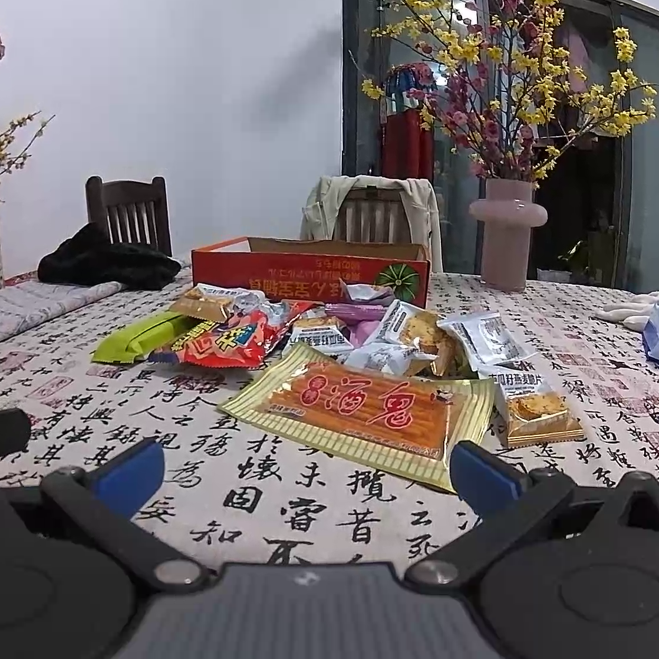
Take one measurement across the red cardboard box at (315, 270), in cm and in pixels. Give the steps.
True size ~ 32.0 cm
Edge pixels: (192, 264), (428, 276)
Size in the image = sqrt((428 - 192)**2 + (276 - 264)**2) = 236 px
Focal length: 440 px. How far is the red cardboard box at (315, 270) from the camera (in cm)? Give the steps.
Depth = focal length * true size / size in the image = 440 * 32.0 / 236 = 59.7 cm
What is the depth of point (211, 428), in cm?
27.8
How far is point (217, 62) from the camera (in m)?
1.770
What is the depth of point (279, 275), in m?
0.579
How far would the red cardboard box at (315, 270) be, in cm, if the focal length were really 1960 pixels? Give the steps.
Depth = focal length * true size / size in the image = 1960 * 32.0 / 236 = 265.8 cm
